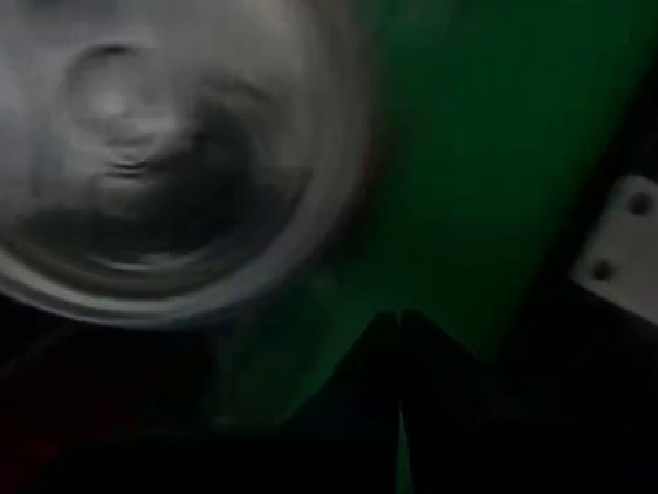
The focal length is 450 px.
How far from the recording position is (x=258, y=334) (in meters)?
0.19

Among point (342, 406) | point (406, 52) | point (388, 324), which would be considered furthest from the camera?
point (406, 52)

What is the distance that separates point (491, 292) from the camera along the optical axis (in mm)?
195

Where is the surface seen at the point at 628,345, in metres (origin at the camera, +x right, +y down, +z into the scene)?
(0.099, 0.032, 0.141)

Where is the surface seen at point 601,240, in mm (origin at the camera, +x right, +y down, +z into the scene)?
(111, -3, 175)

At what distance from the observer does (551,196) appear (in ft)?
0.62

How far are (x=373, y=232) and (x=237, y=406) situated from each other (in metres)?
0.10

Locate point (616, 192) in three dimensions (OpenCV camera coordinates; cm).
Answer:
(11.8, -2.2, 17.6)

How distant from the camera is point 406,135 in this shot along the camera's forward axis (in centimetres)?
18.0

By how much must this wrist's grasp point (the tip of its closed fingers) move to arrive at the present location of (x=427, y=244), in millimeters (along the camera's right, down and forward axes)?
(27, -20, 81)

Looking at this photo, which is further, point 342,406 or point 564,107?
point 564,107

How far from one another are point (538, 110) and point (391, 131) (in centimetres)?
6.3

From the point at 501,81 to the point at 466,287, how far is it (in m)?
0.09

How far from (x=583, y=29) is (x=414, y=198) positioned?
3.82 inches

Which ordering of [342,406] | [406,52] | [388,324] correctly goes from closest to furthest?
[342,406] → [388,324] → [406,52]

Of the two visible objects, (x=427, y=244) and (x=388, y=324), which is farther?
(x=427, y=244)

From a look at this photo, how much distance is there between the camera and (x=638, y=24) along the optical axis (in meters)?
0.18

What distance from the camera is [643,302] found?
0.17 metres

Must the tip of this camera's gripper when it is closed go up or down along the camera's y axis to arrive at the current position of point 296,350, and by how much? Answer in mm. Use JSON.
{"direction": "down", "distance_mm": 26}

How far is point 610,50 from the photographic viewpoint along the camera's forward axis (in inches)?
7.02

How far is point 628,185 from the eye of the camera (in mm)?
176

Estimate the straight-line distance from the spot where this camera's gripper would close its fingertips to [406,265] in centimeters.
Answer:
8.5

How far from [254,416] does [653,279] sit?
0.18 metres

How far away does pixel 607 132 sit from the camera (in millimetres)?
184

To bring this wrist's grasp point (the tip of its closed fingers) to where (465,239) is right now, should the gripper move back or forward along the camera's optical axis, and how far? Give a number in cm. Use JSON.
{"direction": "forward", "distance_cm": 8.1}

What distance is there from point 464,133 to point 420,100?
0.02 meters
